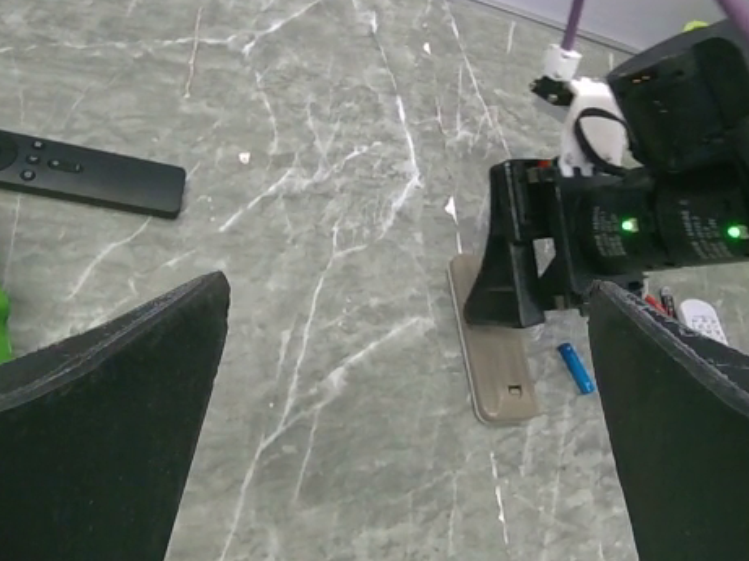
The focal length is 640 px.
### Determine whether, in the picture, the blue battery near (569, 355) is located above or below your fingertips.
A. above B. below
B.

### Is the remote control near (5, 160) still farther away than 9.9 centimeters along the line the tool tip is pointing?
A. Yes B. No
A.

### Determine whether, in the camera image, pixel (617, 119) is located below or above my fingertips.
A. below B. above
B.

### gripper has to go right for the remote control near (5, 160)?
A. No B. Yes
A.

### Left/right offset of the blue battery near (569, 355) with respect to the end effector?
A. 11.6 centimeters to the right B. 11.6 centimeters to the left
A.

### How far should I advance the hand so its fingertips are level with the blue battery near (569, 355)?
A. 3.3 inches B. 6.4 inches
B.

